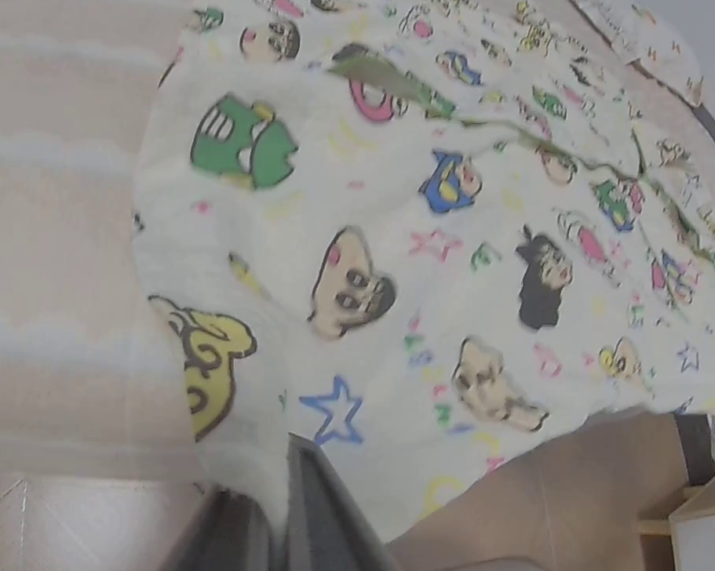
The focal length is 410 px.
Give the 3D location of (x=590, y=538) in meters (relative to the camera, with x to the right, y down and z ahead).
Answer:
(0.462, 0.489, 0.690)

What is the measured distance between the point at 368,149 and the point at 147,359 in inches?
5.12

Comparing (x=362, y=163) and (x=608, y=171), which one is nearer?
(x=362, y=163)

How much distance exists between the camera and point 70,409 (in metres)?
0.13

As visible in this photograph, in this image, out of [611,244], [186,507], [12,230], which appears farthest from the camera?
[186,507]

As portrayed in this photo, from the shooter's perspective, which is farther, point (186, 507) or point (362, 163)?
point (186, 507)

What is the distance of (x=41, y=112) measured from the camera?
13.5 centimetres

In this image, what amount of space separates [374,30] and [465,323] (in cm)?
23.6

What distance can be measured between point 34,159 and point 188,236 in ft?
0.26

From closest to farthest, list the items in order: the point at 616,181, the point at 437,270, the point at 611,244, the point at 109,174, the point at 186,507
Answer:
the point at 109,174, the point at 437,270, the point at 611,244, the point at 616,181, the point at 186,507

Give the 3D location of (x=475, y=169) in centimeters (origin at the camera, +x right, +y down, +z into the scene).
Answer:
(6.7, -6.3, 22.2)

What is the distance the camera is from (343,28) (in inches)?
10.28

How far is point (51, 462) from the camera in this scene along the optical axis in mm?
154

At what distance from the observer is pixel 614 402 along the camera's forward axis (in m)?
0.20

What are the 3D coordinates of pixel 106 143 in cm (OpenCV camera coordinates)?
(-10.6, -6.0, 14.4)

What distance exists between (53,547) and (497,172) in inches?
22.73

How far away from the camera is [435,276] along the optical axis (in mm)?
174

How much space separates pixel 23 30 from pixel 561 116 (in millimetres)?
428

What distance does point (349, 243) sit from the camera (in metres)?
0.16

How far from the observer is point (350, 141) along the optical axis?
0.585 feet

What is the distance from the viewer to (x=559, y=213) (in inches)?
10.12

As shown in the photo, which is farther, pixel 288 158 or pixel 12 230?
pixel 288 158

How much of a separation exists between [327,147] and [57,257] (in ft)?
0.39
